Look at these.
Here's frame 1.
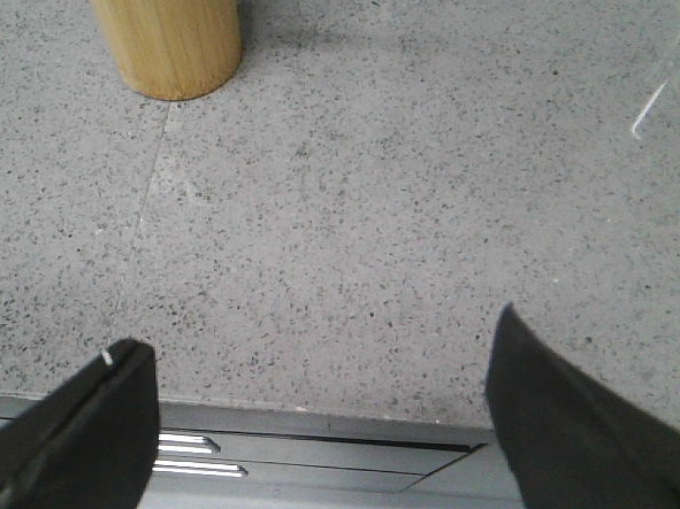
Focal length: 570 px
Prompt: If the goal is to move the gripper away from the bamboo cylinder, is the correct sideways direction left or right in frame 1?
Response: Right

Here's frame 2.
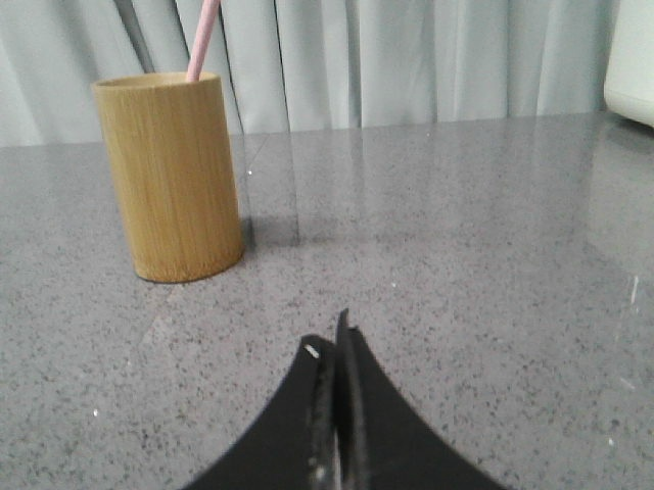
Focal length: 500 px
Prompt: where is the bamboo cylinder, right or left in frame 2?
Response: Left

